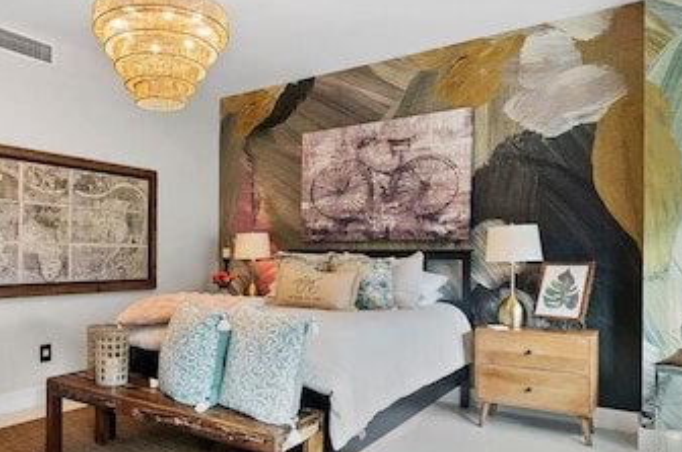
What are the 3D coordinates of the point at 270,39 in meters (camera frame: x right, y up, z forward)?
(-0.55, 1.38, 4.02)

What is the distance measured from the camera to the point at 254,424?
206 centimetres

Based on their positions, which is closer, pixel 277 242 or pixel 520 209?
pixel 520 209

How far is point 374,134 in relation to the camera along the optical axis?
4.57 meters

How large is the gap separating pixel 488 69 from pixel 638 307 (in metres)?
1.89

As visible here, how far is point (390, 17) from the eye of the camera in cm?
377

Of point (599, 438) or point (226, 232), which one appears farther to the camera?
point (226, 232)

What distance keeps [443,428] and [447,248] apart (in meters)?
1.36

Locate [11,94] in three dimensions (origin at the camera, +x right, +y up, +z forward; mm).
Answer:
(-2314, 925, 3484)

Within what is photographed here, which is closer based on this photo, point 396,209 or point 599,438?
point 599,438

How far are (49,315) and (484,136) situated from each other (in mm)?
3480

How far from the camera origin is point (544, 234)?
13.0 feet

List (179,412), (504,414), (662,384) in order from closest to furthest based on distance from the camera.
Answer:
(179,412) < (662,384) < (504,414)

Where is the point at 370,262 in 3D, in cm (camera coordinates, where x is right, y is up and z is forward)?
(18, -27, 391)

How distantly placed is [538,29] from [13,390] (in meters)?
4.44

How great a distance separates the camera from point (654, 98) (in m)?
3.34

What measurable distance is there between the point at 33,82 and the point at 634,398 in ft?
15.0

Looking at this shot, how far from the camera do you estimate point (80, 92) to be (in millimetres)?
3969

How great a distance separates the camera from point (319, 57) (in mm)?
4446

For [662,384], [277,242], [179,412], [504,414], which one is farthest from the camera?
[277,242]

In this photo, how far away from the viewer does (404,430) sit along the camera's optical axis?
137 inches

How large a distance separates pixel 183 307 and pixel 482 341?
2.06m

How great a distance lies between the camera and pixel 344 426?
2263mm
